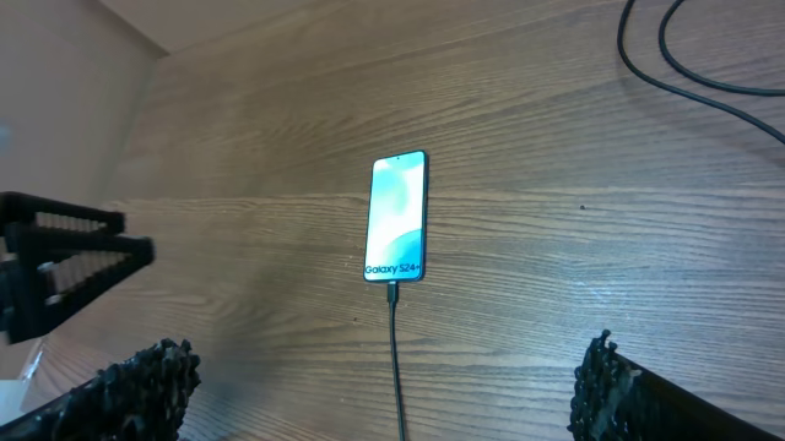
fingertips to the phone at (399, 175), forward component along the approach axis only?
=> 15.6 in
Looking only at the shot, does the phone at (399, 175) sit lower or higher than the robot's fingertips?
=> higher
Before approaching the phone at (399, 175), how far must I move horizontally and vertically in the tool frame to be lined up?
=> right: 0.4 in, then down: 3.3 in
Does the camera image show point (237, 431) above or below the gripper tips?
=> below
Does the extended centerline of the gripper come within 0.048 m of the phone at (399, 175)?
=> no
